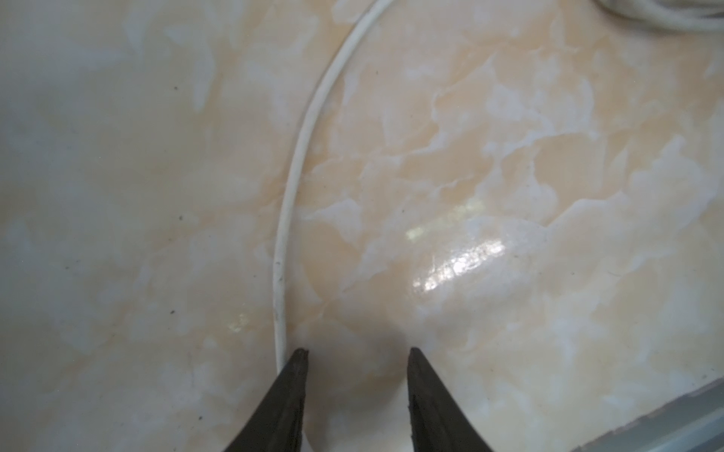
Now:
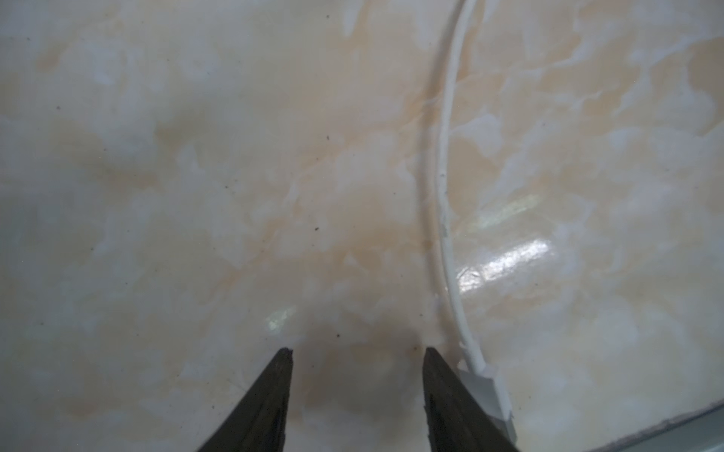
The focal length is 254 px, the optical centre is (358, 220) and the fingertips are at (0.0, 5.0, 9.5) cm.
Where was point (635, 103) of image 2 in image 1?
[488, 192]
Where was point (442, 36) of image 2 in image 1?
[300, 117]
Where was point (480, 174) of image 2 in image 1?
[343, 258]
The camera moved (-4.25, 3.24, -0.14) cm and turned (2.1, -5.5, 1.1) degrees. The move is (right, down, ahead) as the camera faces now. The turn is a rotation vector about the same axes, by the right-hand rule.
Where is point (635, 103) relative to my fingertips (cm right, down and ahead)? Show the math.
Same point in image 1: (488, 192)
Lens distortion: small
With the camera's turn undone = (488, 192) rotated by (-2.1, 5.5, -1.1) degrees = (519, 197)
Disparity in x = 519 − 635 = -116 px
Pixels from centre = 519 − 358 = 161 px
Depth = (focal length × move right − pixels from centre × move ahead) / disparity = (254 × (-4.25) − 161 × (-0.14)) / (-116) = (-1079.5 − (-22.54)) / (-116) = -1056.96 / (-116) = 9.1 cm
Right of the camera ≈ 10.0 cm
Down from the camera ≈ -4.0 cm
From the fingertips = (right, down, depth) − fingertips = (10.0, -4.0, 9.1) − (0.0, 5.0, 9.5) = (10.0, -9.0, -0.4) cm
Between the fingers? no
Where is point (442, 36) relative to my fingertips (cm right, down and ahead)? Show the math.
Same point in image 1: (300, 117)
Lens distortion: small
With the camera's turn undone = (300, 117) rotated by (-2.1, 5.5, -1.1) degrees = (324, 130)
Disparity in x = 324 − 442 = -118 px
Pixels from centre = 324 − 358 = -34 px
Depth = (focal length × move right − pixels from centre × move ahead) / disparity = (254 × (-4.25) − (-34) × (-0.14)) / (-118) = (-1079.5 − 4.76) / (-118) = -1084.26 / (-118) = 9.2 cm
Right of the camera ≈ 3.0 cm
Down from the camera ≈ -6.2 cm
From the fingertips = (right, down, depth) − fingertips = (3.0, -6.2, 9.2) − (0.0, 5.0, 9.5) = (3.0, -11.2, -0.3) cm
Between the fingers? no
